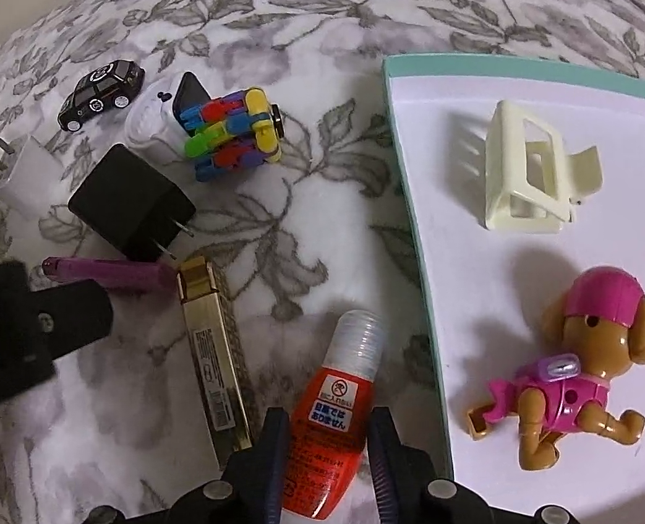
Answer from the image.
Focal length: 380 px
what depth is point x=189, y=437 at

135 mm

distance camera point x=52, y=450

138 mm

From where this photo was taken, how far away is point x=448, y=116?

176 mm

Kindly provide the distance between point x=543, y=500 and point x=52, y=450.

225 mm

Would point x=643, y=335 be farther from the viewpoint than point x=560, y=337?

no

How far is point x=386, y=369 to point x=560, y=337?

67 mm

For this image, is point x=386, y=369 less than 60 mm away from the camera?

no

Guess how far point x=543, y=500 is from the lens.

106 mm

